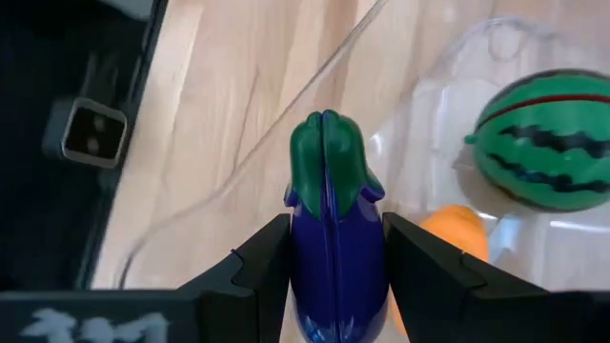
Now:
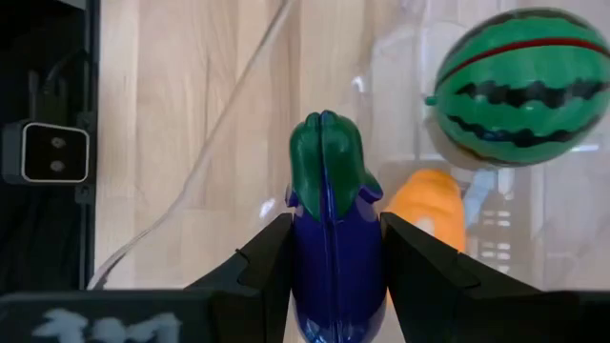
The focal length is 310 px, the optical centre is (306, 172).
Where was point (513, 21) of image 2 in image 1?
[561, 77]
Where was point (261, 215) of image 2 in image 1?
hidden
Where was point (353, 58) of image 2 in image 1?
[395, 93]
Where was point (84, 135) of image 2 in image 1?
[123, 123]
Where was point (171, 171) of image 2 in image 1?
[199, 169]
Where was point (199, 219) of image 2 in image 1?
[218, 220]
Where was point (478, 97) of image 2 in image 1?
[522, 139]
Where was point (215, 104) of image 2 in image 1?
[256, 113]
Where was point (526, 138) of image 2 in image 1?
[564, 183]
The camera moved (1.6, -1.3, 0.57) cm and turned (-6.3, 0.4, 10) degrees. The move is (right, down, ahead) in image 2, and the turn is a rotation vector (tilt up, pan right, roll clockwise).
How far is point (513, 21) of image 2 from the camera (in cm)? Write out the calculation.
Match in image 1: (561, 77)
Lens distortion: small
Without the rotation = (561, 77) rotated by (6.3, -0.4, -10) degrees = (546, -6)
Disparity in x = 546 - 513 = 33 px
Pixels from centre = 546 - 306 = 240 px
Depth = (focal length * move right - pixels from centre * move ahead) / disparity = (310 * 1.6 - 240 * 0.57) / 33 = (496 - 136.8) / 33 = 359.2 / 33 = 10.9 cm
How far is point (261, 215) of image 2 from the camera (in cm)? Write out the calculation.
Match in image 1: hidden, so can't triangulate
Depth by eye: about 20.4 cm
